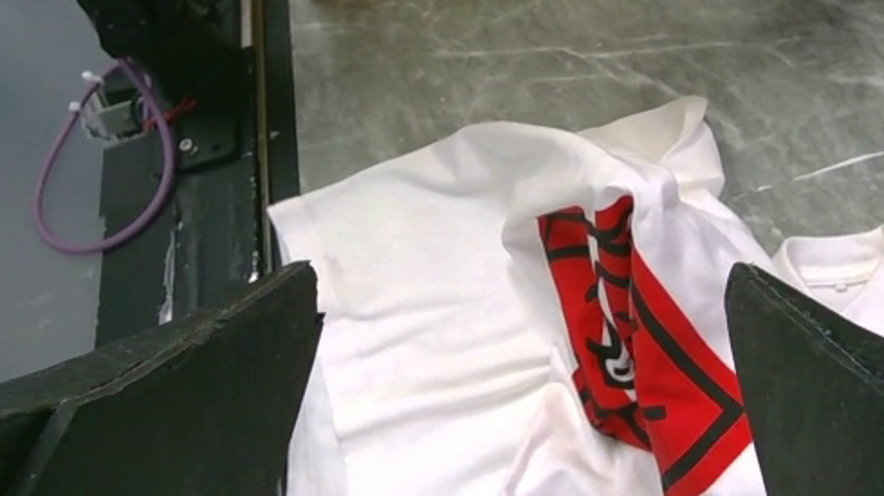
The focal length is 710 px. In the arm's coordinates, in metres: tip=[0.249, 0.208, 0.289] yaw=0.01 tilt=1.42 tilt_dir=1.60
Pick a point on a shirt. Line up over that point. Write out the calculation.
Shirt: pixel (442, 305)
Spot straight below the gripper: (618, 483)
Gap right in the picture ≈ -0.108 m
Gap up in the picture ≈ 0.111 m
Picture right, in the arm's axes = (cos(yaw), sin(yaw)) = (cos(0.01), sin(0.01)) = (1.000, 0.010)
Picture up, in the arm's axes = (-sin(yaw), cos(yaw)) = (-0.010, 1.000)
Move = gap right · picture right + gap up · picture up = -0.108 · (1.000, 0.010) + 0.111 · (-0.010, 1.000) = (-0.109, 0.110) m
Goal = tip + move = (0.249, 0.208) + (-0.109, 0.110) = (0.140, 0.318) m
Length of the move = √((-0.109)² + 0.110²) = 0.155 m
Lined up already (within 0.02 m)? 0.155 ≥ 0.02, so no
